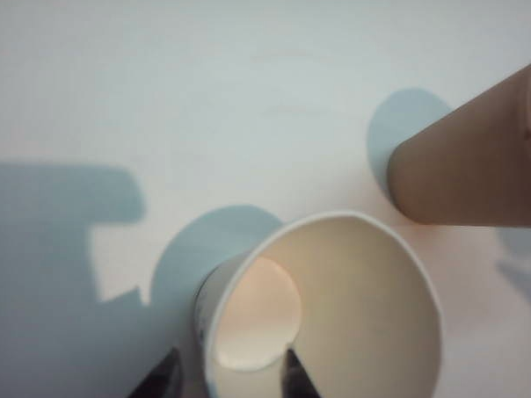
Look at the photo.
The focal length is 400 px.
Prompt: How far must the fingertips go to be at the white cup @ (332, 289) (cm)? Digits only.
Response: 8.2

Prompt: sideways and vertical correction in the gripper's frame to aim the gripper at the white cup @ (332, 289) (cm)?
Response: 3.5 to the right / 3.4 down

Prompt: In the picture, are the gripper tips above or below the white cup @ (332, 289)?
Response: below

